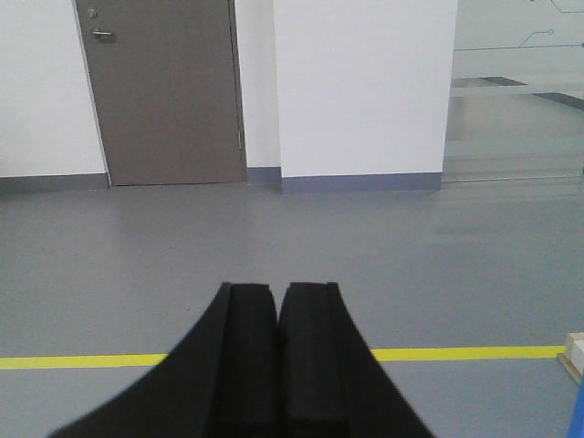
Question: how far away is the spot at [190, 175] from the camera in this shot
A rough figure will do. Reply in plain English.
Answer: From the lens, the spot at [190, 175] is about 10 ft away.

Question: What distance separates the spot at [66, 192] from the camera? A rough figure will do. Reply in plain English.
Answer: From the viewpoint of this photo, the spot at [66, 192] is 10 ft away.

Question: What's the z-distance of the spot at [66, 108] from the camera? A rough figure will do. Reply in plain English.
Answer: The distance from the camera to the spot at [66, 108] is 9 ft.

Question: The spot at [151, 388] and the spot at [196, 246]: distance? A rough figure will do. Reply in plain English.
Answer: The spot at [196, 246] lies at a distance from the spot at [151, 388] of about 7 ft.

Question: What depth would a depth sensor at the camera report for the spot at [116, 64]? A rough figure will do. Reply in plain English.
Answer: As far as I can tell, the spot at [116, 64] is 9 ft from the camera.

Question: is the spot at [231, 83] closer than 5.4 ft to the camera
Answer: no

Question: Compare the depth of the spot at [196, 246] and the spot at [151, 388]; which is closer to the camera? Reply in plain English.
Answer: The nearer to the camera, of the spot at [196, 246] and the spot at [151, 388], is the spot at [151, 388].

